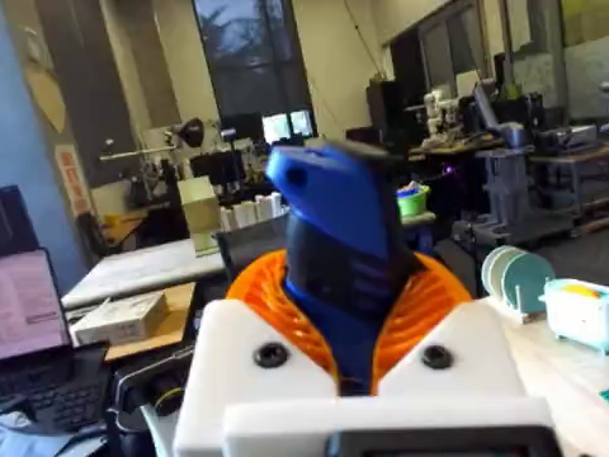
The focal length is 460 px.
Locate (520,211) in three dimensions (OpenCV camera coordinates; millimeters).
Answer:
(1603, -127, 3313)

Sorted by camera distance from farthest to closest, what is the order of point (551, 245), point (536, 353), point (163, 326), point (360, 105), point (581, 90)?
point (360, 105), point (581, 90), point (551, 245), point (163, 326), point (536, 353)

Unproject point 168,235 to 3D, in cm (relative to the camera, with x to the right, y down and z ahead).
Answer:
(-107.8, 5.4, 383.1)

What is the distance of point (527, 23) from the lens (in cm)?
443.4

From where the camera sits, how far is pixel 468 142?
363.3cm

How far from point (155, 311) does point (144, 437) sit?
47.17 inches

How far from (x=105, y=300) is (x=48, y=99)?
1.51 metres

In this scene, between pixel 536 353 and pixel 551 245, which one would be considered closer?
pixel 536 353

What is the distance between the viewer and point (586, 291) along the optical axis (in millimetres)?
707

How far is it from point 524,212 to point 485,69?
7.084ft

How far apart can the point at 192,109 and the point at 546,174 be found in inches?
150.72

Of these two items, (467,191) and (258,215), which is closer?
(258,215)

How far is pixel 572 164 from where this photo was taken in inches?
126.80

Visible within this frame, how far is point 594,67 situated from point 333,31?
2991 mm

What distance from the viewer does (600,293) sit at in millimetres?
699

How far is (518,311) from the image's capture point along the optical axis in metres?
0.81

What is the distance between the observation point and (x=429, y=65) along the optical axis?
534.1 cm

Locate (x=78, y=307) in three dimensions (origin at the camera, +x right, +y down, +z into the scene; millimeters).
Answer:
(-836, 295, 1819)

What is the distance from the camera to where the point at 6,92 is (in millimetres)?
2440

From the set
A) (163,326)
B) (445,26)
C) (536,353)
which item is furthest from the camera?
(445,26)

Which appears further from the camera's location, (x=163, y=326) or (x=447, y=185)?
(x=447, y=185)

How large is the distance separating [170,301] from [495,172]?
2582mm

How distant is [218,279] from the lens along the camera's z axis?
1.95 m
